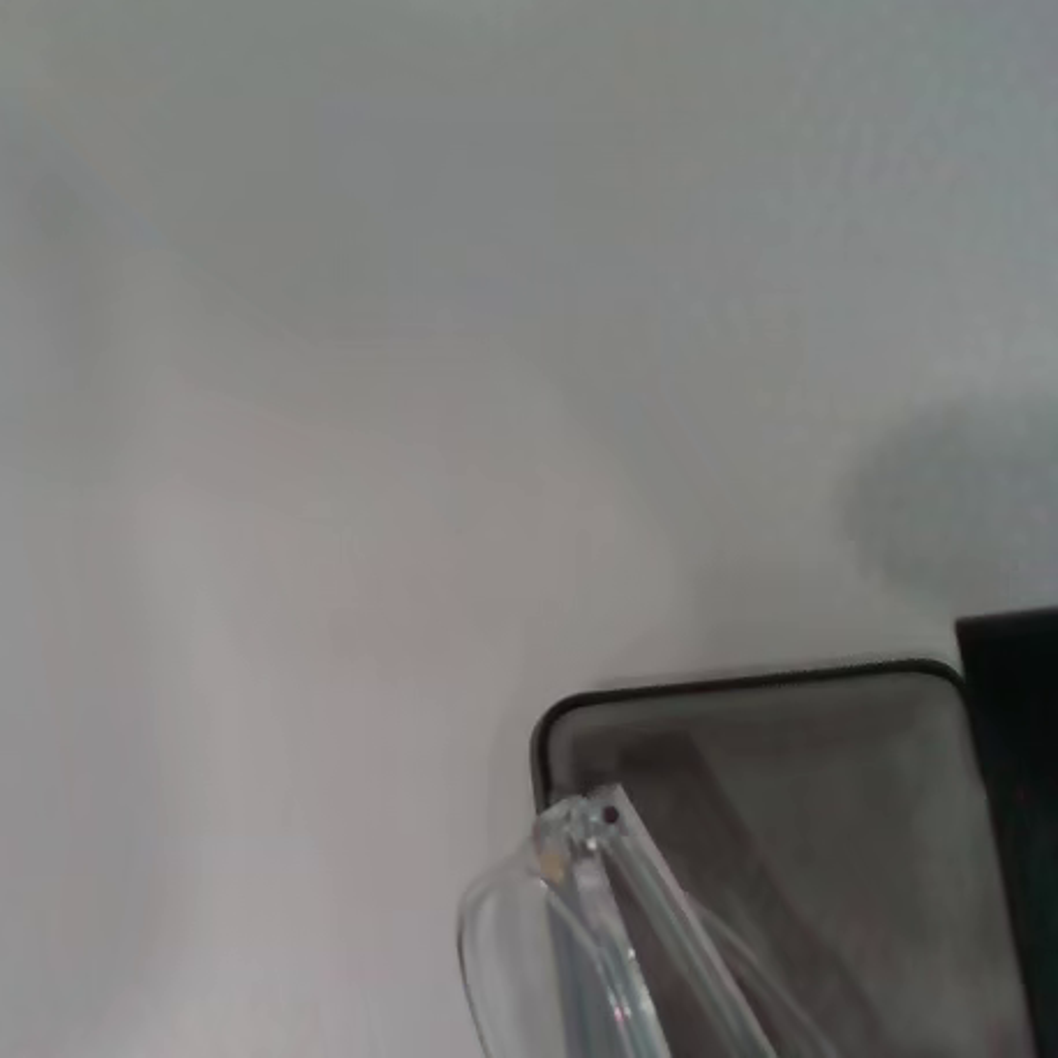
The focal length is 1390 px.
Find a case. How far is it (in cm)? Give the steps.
Pixel: (781, 747)
Edges: (758, 675), (793, 1003)
Size in the image = √((793 − 758)² + (1003 − 675)²) = 330 px
Actual size ≈ 5.3 cm
Distance = focal length × actual size ÷ size in the image = 1390 × 5.3 ÷ 330 = 22.3 cm
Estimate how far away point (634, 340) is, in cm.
26.0
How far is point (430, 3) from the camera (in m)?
0.28
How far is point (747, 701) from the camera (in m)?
0.24
